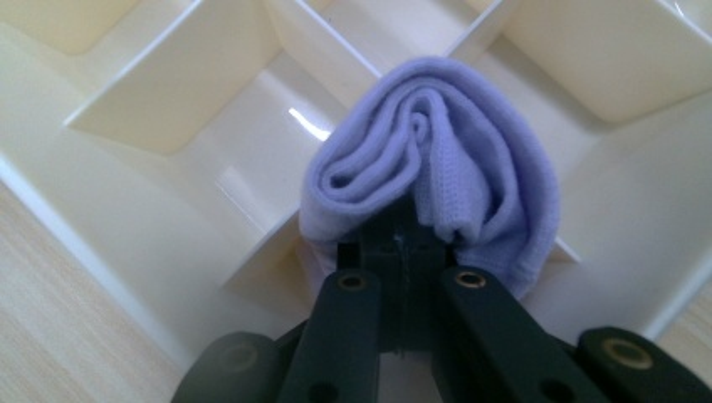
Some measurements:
**From the camera's viewpoint, is point (296, 88) closer in than point (160, 209)? Answer yes or no.**
no

**From where the camera is, is point (180, 69) the more distant one compared to point (220, 151)? Answer yes or no.**
no

**Estimate the camera's range to point (610, 71).**
Somewhere near 11.6 cm.

**What distance is point (259, 118) from the camera at?**
The camera is 13.9 cm from point (259, 118).

